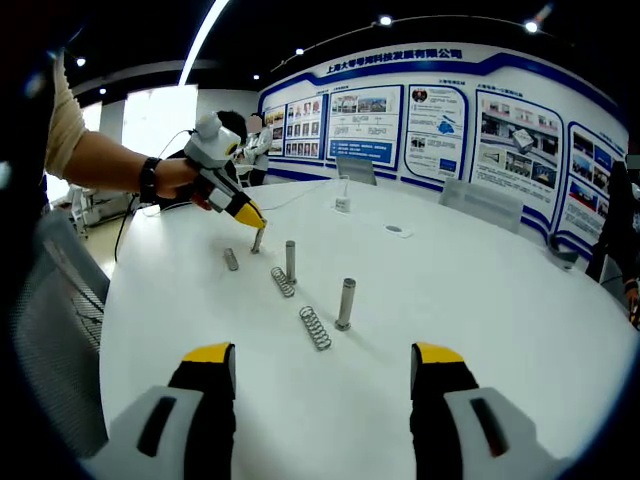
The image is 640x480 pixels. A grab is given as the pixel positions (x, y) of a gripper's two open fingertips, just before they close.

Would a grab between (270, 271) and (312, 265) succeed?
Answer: Yes

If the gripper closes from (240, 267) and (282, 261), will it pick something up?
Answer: No

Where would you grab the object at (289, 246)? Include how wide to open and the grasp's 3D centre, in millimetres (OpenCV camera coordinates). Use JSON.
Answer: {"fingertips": [[276, 256], [299, 276]], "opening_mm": 56, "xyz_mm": [-46, 23, 260]}

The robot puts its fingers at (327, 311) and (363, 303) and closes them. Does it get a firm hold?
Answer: Yes

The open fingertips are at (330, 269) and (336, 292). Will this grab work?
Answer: No

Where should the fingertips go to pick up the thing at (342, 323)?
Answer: [[329, 302], [362, 311]]

